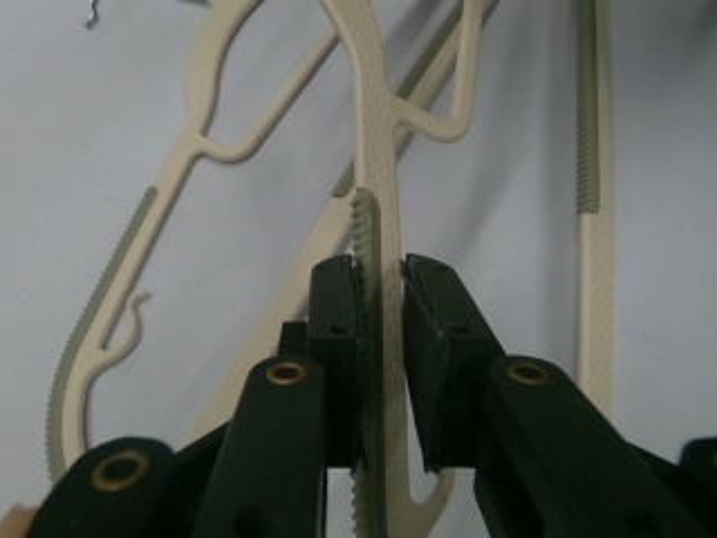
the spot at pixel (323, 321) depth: 0.08m
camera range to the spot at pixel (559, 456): 0.06m
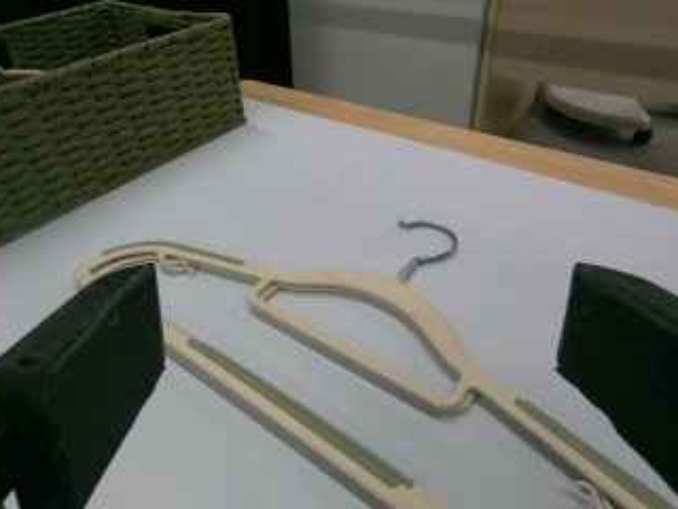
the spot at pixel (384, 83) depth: 1.65m
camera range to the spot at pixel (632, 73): 1.25m
